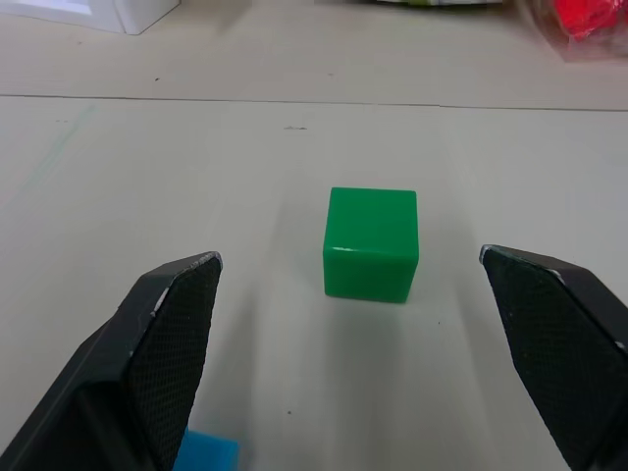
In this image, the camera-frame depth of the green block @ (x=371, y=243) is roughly eleven centimetres.
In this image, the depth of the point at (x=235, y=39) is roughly twenty-seven centimetres.
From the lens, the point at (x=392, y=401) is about eleven centimetres away.
